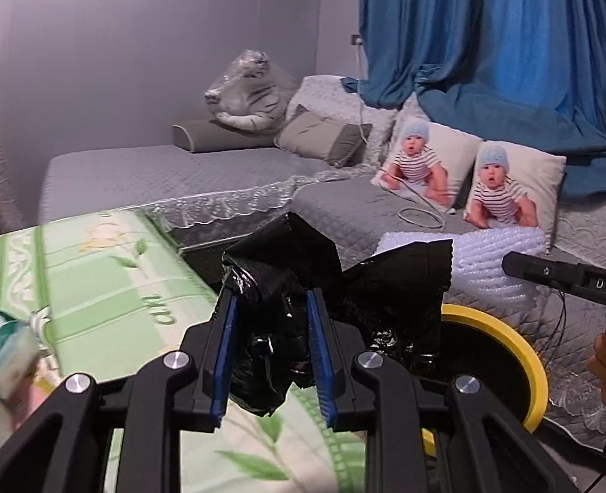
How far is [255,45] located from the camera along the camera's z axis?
6.299 ft

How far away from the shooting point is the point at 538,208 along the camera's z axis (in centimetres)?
98.7

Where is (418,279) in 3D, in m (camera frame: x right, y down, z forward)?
(0.053, 0.016, 0.144)

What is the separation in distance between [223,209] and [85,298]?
78.8 centimetres

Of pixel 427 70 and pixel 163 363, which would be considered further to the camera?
pixel 427 70

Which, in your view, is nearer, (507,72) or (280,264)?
(280,264)

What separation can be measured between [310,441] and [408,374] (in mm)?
220

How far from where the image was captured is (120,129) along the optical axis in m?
1.59

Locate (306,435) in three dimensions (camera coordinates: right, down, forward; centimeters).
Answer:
(0.7, 16.7, 25.5)

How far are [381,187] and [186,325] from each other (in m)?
1.19

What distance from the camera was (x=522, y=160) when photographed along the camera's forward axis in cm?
103.6

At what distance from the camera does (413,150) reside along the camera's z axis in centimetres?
132.2

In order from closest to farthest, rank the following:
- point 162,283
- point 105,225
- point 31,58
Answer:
point 162,283, point 105,225, point 31,58

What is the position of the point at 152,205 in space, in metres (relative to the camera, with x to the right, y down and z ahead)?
(-0.482, -0.126, 0.968)

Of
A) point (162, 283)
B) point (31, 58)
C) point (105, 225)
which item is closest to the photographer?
point (162, 283)

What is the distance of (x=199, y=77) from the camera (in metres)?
1.77

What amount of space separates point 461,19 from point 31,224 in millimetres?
2398

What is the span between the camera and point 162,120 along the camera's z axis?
5.720ft

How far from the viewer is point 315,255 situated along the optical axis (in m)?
0.14

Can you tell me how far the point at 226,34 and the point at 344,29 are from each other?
0.89 m

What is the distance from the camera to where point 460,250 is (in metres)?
0.23

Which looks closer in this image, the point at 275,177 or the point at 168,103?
the point at 275,177

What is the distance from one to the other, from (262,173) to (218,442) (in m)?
1.27
